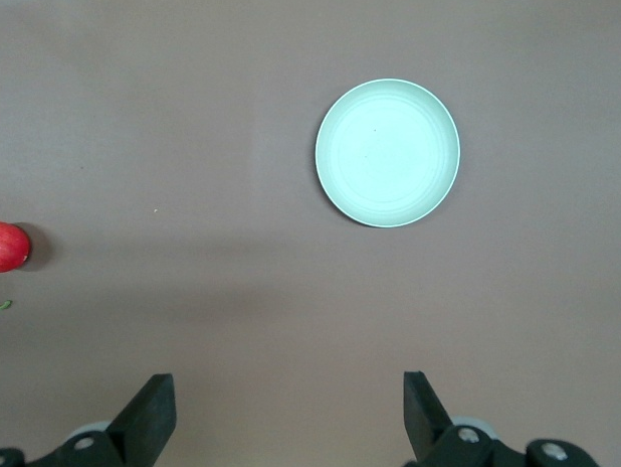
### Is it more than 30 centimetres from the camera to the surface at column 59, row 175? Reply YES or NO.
YES

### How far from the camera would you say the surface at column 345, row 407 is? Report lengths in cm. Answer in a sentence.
The z-distance from the camera to the surface at column 345, row 407 is 66.8 centimetres.

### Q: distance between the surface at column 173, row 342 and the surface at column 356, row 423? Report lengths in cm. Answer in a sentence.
The surface at column 173, row 342 and the surface at column 356, row 423 sit about 34.4 centimetres from each other.

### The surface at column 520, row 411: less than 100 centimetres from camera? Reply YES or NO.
YES

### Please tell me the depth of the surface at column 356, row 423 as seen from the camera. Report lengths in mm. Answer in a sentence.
The distance from the camera to the surface at column 356, row 423 is 672 millimetres.

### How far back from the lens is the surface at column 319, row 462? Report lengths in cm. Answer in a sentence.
Measured from the camera, the surface at column 319, row 462 is 67.9 centimetres away.

